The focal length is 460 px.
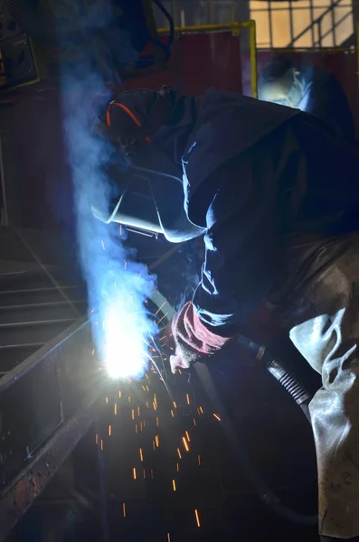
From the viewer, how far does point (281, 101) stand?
360cm

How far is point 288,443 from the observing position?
2980 millimetres

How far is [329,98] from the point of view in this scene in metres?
3.15

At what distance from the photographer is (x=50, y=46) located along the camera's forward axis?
2.48 meters

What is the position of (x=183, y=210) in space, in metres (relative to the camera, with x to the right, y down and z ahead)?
(0.01, -0.23, 1.74)

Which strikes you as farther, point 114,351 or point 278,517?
point 278,517

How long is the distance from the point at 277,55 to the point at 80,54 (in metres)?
1.84

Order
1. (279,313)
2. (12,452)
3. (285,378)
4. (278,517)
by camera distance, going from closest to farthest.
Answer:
(12,452) → (279,313) → (285,378) → (278,517)

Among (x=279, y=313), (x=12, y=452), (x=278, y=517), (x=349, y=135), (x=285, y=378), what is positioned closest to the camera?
(x=12, y=452)

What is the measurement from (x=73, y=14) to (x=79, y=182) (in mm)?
956

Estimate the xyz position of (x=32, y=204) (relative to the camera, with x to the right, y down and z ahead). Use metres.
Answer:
(-1.08, -0.49, 3.34)

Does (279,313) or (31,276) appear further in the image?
(31,276)

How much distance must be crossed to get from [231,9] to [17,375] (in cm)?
872

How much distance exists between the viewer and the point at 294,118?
1.47m

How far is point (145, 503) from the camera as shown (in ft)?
8.72

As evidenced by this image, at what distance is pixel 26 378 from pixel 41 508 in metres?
1.22

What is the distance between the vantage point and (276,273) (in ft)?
5.01

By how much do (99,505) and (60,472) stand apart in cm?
27

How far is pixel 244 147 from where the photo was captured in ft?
4.46

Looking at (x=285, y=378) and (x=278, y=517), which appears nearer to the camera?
(x=285, y=378)

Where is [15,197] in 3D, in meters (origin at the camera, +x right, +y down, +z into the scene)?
(-1.06, -0.48, 2.96)

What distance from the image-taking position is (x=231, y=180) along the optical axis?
4.58 ft

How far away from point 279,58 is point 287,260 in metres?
2.56
